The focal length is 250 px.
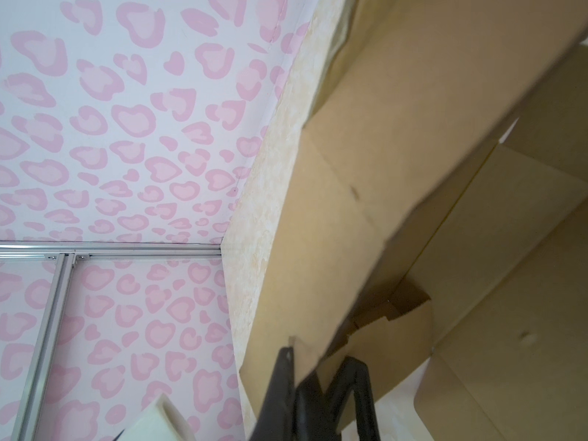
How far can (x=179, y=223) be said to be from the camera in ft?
2.377

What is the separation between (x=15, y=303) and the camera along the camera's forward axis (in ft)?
1.843

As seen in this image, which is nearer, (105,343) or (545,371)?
(545,371)

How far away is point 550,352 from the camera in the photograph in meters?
0.147

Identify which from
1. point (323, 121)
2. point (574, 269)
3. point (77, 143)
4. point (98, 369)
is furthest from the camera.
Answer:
point (98, 369)

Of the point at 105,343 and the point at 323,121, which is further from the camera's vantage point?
the point at 105,343

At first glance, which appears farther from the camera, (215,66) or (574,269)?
(215,66)

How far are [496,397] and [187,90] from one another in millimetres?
558

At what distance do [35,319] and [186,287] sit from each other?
327mm

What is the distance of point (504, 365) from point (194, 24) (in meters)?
0.532

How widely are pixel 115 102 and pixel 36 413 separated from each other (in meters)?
0.574

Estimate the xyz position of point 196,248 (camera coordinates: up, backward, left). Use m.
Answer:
(-0.086, -0.810, 0.323)

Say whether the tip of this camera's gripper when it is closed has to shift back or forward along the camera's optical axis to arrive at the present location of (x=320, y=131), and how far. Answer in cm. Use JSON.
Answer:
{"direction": "back", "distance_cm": 1.9}

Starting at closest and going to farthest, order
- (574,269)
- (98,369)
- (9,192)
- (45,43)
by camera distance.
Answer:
(574,269) → (45,43) → (9,192) → (98,369)

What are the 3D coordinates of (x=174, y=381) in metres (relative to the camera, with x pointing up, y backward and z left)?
(-0.378, -0.616, 0.301)

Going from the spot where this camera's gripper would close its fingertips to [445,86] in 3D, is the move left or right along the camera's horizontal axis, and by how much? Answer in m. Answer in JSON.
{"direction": "right", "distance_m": 0.032}

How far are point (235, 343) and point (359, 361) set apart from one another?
1.808ft

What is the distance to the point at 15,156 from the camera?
465mm

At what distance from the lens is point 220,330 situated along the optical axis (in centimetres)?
73.0

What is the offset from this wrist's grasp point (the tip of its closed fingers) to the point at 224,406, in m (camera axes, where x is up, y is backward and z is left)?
(-0.398, -0.538, 0.178)

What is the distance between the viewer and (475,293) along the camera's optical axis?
0.595 ft

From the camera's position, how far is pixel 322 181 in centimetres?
7.5

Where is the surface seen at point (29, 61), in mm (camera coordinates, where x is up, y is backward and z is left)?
(226, -373, 403)

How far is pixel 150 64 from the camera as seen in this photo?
415 millimetres

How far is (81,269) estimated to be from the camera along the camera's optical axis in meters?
0.657

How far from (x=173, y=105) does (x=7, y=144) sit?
30.2 cm

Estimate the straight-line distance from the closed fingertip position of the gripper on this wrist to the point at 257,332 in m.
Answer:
0.032
